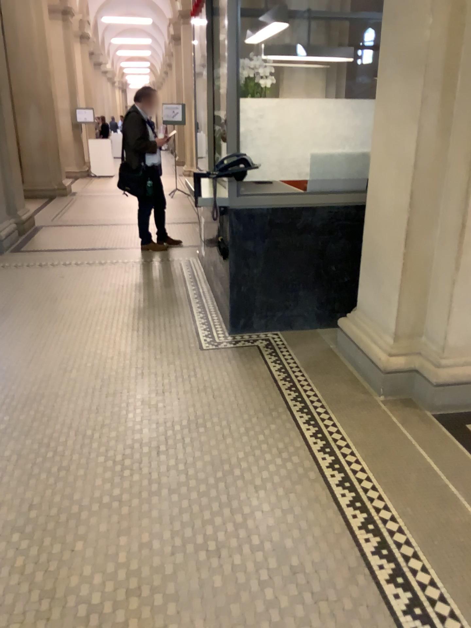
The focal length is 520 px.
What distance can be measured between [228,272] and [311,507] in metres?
1.92

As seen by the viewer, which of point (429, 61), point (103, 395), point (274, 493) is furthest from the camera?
point (103, 395)

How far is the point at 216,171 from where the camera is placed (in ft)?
10.5

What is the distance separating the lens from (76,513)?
2043 mm

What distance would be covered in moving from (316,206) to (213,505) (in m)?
2.21

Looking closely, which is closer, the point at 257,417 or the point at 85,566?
the point at 85,566

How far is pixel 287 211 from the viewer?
354 cm

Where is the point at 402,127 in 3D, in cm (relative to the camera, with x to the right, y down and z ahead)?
(85, -95, 267)

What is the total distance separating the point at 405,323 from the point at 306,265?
1000mm

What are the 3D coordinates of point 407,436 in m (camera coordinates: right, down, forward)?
(0.83, 0.61, 2.53)

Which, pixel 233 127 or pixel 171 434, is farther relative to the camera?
pixel 233 127

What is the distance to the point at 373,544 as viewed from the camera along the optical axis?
1.88m

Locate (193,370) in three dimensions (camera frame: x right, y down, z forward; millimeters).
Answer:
(-267, 364, 3238)

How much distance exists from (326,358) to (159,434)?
1.32 meters

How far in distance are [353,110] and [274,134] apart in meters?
0.55

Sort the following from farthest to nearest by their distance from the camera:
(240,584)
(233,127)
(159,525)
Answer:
(233,127)
(159,525)
(240,584)

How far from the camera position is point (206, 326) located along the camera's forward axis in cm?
389

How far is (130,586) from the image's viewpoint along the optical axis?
172cm

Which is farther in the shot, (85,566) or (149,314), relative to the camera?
(149,314)

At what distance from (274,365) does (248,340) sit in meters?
0.42

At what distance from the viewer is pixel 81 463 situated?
2.34 metres

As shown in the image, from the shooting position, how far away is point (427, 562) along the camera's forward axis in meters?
1.81

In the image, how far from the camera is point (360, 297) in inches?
131
